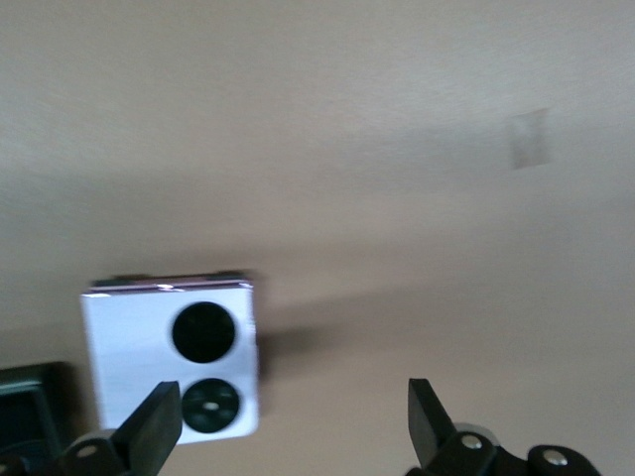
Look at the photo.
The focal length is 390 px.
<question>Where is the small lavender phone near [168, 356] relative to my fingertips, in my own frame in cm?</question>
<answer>6.3 to the left, 0.5 up, 2.1 forward</answer>
